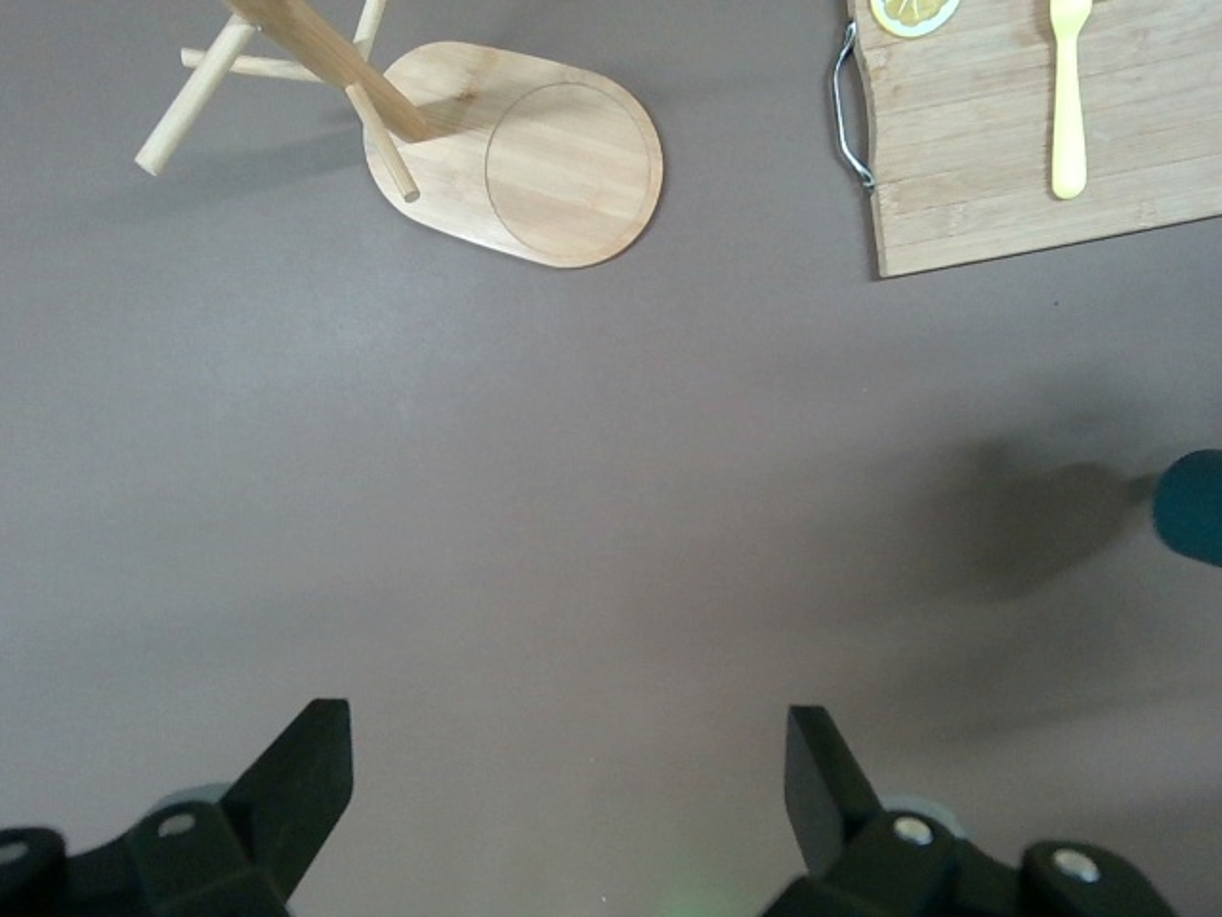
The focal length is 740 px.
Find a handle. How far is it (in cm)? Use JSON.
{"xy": [1066, 113], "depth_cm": 50.5}
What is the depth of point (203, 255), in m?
0.56
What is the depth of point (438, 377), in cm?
57.3
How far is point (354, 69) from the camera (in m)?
0.40
